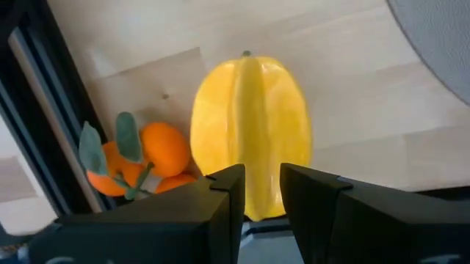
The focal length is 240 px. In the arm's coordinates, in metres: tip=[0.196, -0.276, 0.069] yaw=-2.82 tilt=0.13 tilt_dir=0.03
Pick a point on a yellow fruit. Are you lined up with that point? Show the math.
Yellow fruit: at (252, 129)
Spot straight below the gripper: (259, 164)
Gap right in the image ≈ -0.005 m
Gap up in the image ≈ 0.016 m
Image right, in the arm's axes = (cos(yaw), sin(yaw)) = (cos(-2.82), sin(-2.82)) = (-0.949, -0.316)
Image up, in the arm's axes = (-sin(yaw), cos(yaw)) = (0.316, -0.949)
Move = gap right × image right + gap up × image up = -0.005 × (-0.949, -0.316) + 0.016 × (0.316, -0.949) = (0.010, -0.014) m
Target = tip + move = (0.196, -0.276) + (0.010, -0.014) = (0.206, -0.290) m
Length of the move = √(0.010² + (-0.014)²) = 0.017 m
Lined up (within 0.02 m)? 0.017 < 0.02, so yes
